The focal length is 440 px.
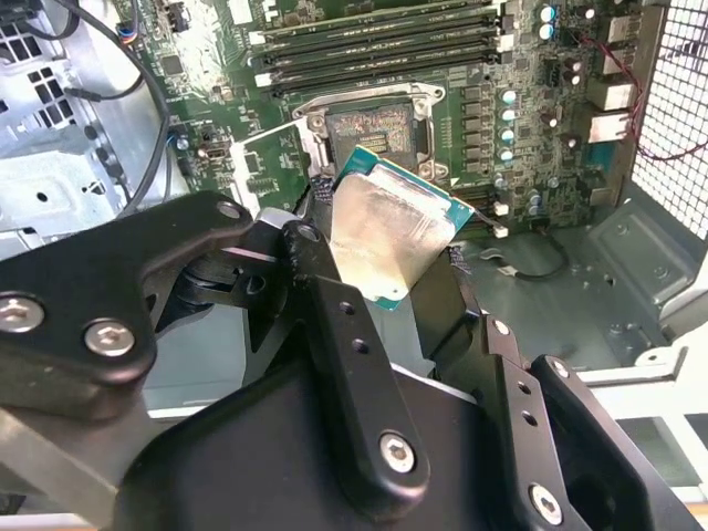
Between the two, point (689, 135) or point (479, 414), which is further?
point (689, 135)

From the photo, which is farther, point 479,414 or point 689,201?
point 689,201

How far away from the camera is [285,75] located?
0.281m

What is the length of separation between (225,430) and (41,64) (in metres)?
0.326

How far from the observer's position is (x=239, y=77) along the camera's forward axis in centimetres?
28.6

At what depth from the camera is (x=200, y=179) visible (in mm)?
329

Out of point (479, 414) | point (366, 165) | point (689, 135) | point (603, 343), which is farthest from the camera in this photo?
point (603, 343)

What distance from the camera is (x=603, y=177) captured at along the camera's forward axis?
310 mm

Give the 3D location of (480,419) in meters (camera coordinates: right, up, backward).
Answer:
(0.026, -0.031, -0.087)

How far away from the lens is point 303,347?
0.087 meters

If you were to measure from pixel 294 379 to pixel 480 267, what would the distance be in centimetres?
28.3

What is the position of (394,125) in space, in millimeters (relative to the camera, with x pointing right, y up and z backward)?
(29, 94, -299)

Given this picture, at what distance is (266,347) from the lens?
0.325ft

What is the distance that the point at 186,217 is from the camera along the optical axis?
9.3cm

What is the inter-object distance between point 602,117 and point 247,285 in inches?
10.16

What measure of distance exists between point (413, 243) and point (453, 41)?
0.183 metres

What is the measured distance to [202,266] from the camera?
0.099 metres

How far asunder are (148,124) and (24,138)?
0.081m

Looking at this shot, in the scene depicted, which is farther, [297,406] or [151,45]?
[151,45]

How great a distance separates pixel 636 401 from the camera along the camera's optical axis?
0.238m

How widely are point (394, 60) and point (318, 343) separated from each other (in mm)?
246

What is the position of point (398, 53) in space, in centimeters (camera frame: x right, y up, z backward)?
(2.9, 13.2, -27.4)

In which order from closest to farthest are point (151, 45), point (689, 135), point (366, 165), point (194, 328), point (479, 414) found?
point (479, 414)
point (366, 165)
point (689, 135)
point (151, 45)
point (194, 328)
